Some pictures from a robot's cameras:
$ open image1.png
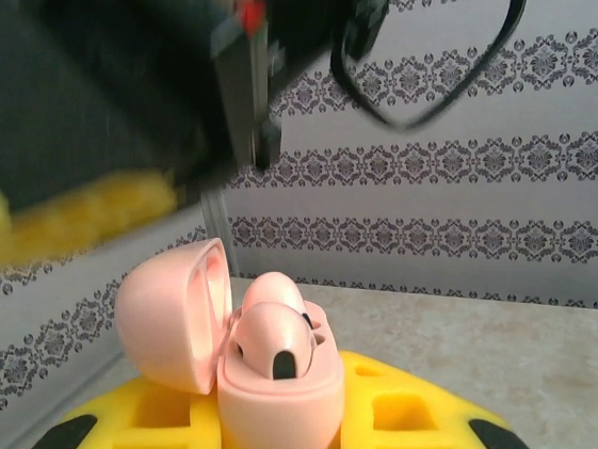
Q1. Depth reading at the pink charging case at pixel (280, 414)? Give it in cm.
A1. approx. 5.8 cm

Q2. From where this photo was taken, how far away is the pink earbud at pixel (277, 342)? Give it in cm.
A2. approx. 6.3 cm

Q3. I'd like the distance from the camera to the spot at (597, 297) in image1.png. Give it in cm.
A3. approx. 66.3 cm

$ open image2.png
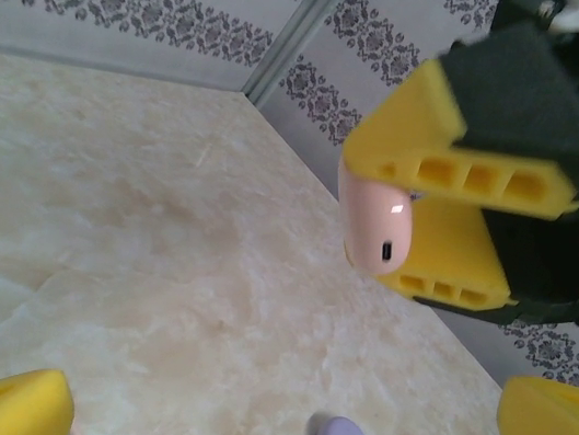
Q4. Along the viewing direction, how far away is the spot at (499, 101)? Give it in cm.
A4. approx. 11.5 cm

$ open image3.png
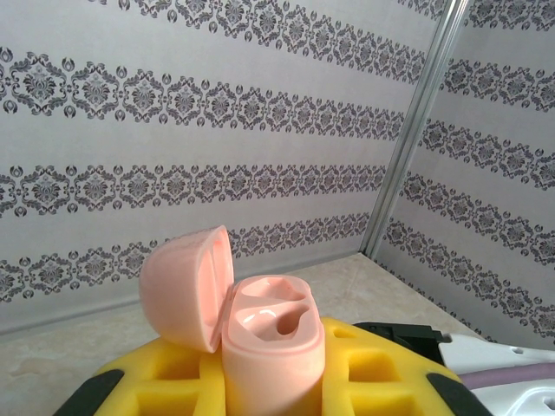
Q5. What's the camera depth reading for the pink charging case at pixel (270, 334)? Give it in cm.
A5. approx. 7.4 cm

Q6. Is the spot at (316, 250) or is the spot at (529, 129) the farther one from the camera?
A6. the spot at (316, 250)

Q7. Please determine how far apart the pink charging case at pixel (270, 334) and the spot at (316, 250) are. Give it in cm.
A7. approx. 79.4 cm

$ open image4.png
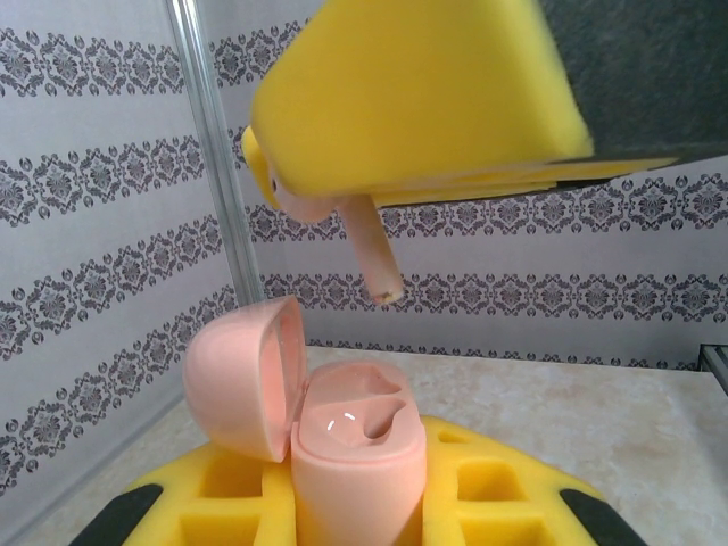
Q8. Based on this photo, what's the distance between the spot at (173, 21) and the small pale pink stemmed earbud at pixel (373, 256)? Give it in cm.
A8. approx. 79.0 cm

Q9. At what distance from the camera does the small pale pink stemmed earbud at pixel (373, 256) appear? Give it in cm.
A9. approx. 7.2 cm

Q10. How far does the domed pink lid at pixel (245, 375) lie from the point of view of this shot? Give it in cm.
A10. approx. 6.1 cm

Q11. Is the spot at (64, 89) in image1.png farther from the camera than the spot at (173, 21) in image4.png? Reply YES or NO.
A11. NO

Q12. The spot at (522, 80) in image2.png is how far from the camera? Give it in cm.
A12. approx. 11.8 cm

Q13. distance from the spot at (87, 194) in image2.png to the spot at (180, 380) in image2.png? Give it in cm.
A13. approx. 17.8 cm

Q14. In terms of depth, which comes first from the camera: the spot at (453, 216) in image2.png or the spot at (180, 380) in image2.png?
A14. the spot at (453, 216) in image2.png

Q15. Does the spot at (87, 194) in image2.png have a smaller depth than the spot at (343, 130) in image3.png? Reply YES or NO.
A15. YES

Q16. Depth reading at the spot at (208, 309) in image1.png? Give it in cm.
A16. approx. 7.2 cm

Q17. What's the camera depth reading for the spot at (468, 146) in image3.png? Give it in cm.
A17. approx. 74.5 cm

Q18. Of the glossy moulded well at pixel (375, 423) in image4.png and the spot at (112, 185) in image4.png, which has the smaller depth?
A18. the glossy moulded well at pixel (375, 423) in image4.png

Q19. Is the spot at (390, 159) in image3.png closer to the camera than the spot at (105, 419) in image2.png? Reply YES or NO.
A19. NO

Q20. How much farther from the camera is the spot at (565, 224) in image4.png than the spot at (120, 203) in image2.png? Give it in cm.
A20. 23.7 cm

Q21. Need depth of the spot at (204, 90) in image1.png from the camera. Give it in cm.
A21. approx. 8.8 cm

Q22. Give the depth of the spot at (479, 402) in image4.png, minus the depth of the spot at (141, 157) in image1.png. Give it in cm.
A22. 48.1 cm

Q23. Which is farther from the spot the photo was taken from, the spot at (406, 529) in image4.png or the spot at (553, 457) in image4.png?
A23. the spot at (553, 457) in image4.png

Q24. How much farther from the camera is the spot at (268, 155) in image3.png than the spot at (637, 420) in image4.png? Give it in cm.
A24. 14.0 cm

